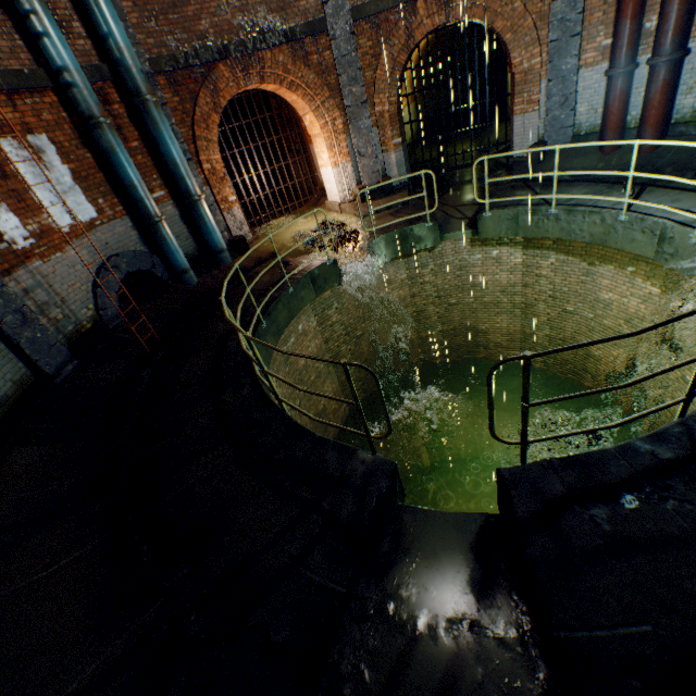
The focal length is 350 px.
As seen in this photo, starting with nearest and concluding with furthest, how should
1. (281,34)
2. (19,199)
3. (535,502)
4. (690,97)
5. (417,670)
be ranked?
(417,670), (535,502), (19,199), (690,97), (281,34)

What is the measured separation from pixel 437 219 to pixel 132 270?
800cm

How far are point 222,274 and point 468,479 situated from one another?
1244 centimetres

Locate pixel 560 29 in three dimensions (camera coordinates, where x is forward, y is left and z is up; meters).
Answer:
(8.34, -5.10, 7.63)

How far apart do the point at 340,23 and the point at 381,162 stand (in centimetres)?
357

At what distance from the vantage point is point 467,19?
9.20 m

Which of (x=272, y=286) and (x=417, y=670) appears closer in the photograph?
(x=417, y=670)

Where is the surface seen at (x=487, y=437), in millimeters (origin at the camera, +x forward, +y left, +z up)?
(13906, -5584, -3585)

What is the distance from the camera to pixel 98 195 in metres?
7.50

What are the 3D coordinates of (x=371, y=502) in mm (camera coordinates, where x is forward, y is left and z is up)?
(3291, -221, -1466)

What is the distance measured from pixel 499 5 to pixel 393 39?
268 centimetres

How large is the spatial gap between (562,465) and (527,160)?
33.7 ft

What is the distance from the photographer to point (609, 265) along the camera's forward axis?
7.57 meters

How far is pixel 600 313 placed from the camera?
8.26 meters

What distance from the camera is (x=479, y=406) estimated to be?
42.9 ft

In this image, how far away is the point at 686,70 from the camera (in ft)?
24.4

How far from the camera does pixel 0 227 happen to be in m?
5.78

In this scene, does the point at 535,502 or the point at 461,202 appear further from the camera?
the point at 461,202

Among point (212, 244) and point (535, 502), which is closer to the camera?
point (535, 502)

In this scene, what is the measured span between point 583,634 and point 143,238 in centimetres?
999

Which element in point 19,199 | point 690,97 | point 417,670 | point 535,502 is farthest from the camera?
point 690,97

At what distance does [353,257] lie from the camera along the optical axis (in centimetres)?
964

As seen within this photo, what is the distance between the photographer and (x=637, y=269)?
7.02 meters
